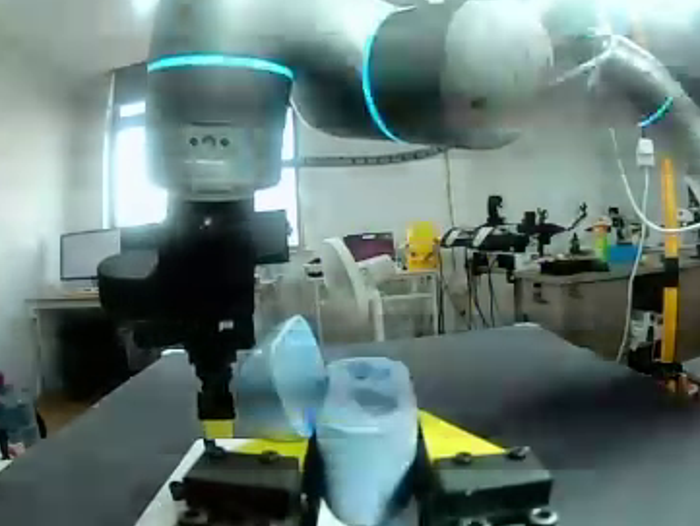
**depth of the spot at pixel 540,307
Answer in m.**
1.59

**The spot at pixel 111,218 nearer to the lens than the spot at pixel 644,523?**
no

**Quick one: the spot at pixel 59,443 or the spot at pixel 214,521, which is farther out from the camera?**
spot at pixel 59,443

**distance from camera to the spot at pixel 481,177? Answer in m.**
2.68

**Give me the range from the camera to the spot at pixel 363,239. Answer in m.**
2.55

